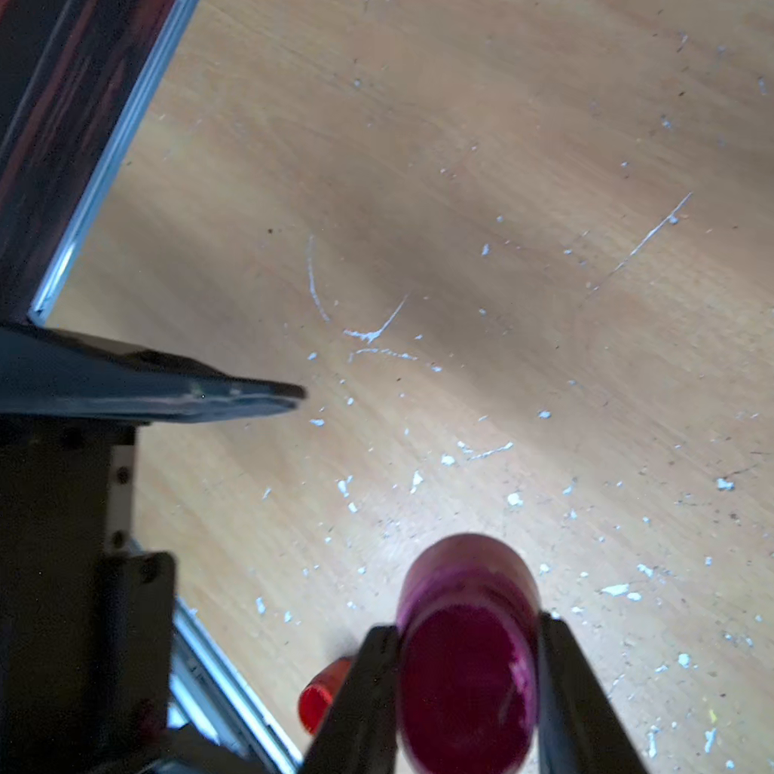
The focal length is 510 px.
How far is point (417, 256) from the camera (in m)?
0.346
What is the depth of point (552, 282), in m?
0.311
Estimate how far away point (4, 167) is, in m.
0.499
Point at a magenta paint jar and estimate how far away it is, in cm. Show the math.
Location: (470, 594)
Endpoints: (399, 665), (534, 667)
Apparent size = sqrt((534 - 399)^2 + (667 - 665)^2) = 135 px
Real size: about 2.3 cm
Distance = focal length * real size / apparent size = 510 * 2.3 / 135 = 8.7 cm
